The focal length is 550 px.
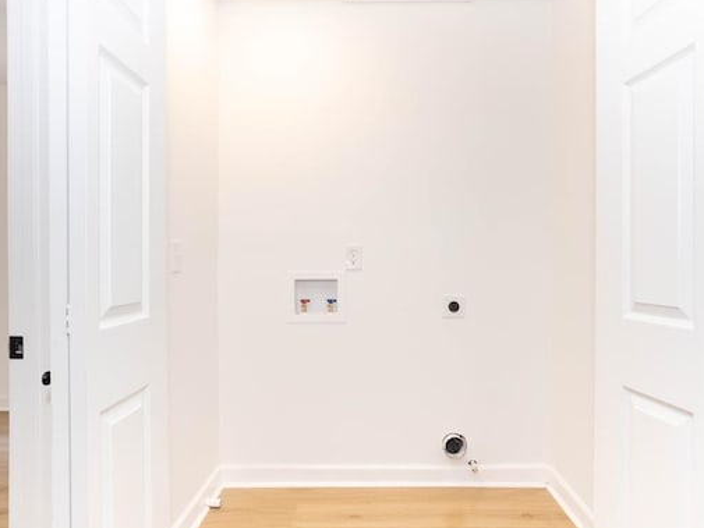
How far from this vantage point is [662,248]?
134 cm

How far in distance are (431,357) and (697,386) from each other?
5.52ft

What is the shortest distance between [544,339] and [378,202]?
1.12m

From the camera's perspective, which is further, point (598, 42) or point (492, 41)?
point (492, 41)

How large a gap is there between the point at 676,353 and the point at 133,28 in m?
1.62

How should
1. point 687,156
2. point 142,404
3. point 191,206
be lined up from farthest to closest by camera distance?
point 191,206 → point 142,404 → point 687,156

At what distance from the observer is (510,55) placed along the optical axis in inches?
110

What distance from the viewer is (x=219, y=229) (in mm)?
2879

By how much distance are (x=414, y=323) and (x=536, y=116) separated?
4.09 feet

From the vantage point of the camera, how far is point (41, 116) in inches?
49.2

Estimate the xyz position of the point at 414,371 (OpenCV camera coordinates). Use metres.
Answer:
(0.33, 0.56, 2.83)

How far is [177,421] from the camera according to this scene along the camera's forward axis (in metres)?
2.30

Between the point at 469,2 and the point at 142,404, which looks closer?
the point at 142,404

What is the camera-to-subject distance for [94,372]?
128 centimetres

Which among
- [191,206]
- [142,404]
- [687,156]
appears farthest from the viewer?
[191,206]

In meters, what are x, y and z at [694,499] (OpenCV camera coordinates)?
(0.80, 0.55, 1.23)

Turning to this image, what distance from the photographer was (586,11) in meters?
2.36

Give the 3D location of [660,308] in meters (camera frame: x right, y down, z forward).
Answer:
(0.79, 0.11, 1.36)

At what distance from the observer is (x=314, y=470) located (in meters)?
2.85

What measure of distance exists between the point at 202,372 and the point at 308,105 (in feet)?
4.70

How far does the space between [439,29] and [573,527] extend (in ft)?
8.10

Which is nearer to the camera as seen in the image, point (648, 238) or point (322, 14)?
point (648, 238)

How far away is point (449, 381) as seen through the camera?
2823 mm
